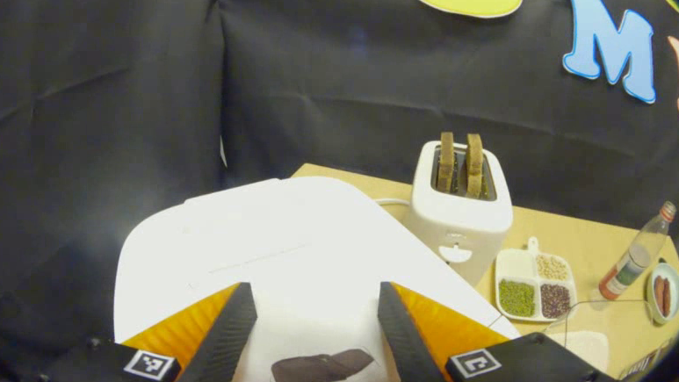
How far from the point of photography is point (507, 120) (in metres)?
0.490

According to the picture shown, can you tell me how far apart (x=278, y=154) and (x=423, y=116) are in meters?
0.393

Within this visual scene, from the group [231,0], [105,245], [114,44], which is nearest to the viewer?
[114,44]

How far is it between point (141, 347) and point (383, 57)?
1.937 ft

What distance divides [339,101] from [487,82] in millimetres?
323

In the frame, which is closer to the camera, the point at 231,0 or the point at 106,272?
the point at 106,272

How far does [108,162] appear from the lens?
0.372 meters

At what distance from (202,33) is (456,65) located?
526mm

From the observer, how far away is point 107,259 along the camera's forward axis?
0.402 meters

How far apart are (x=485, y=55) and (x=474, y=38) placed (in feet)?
0.143

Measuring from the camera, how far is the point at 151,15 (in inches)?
13.15

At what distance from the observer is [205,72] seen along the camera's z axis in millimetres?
495

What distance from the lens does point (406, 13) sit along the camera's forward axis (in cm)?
42.9

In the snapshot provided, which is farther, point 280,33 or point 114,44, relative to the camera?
point 280,33

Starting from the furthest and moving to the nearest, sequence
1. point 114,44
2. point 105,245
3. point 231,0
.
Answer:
point 231,0 → point 105,245 → point 114,44

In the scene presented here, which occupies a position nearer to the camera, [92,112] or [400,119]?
[92,112]

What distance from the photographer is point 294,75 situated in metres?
0.576

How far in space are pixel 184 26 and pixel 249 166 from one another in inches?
18.39

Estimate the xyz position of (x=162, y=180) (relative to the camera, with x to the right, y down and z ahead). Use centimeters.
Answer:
(-35.8, -2.0, 48.5)

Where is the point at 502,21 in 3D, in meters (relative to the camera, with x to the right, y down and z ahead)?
(0.321, -0.352, 0.370)

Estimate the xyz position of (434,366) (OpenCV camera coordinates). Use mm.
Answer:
(33, 67, 73)

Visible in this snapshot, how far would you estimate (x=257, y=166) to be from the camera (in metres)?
0.773

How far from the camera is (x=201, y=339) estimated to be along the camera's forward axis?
8.5 centimetres
